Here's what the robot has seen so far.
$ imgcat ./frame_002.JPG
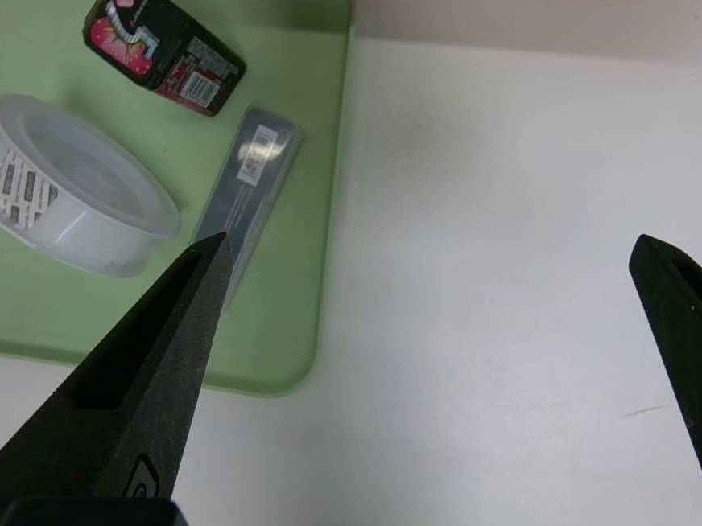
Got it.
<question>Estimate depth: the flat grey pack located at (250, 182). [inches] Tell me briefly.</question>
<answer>It's about 12 inches away.</answer>
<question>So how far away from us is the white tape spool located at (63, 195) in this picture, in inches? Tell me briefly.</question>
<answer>Roughly 10 inches from the viewpoint.</answer>
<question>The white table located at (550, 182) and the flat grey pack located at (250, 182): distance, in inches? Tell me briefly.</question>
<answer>The distance is about 7 inches.</answer>
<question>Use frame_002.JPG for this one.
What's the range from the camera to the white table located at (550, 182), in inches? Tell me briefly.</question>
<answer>Somewhere near 12 inches.</answer>
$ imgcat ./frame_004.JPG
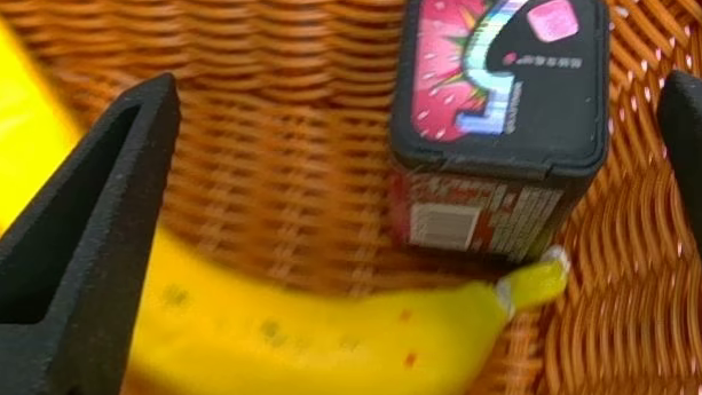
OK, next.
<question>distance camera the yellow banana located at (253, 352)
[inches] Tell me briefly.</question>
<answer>Roughly 7 inches.</answer>
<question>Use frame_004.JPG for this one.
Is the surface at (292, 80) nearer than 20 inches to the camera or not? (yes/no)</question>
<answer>Yes</answer>
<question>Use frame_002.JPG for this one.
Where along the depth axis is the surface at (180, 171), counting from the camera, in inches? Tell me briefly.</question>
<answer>Around 13 inches.</answer>
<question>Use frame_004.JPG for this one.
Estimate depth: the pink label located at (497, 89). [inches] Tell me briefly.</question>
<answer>Roughly 6 inches from the viewpoint.</answer>
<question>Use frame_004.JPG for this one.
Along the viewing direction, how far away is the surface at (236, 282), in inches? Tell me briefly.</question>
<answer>Close to 7 inches.</answer>
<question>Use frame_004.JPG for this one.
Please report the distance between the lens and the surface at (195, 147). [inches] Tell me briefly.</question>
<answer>Close to 9 inches.</answer>
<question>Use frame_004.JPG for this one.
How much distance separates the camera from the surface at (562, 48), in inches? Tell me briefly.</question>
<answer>Approximately 6 inches.</answer>
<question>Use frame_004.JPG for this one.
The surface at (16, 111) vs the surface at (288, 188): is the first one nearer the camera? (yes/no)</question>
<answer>Yes</answer>
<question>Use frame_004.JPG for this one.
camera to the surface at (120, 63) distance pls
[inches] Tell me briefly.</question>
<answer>It's roughly 10 inches from the lens.</answer>
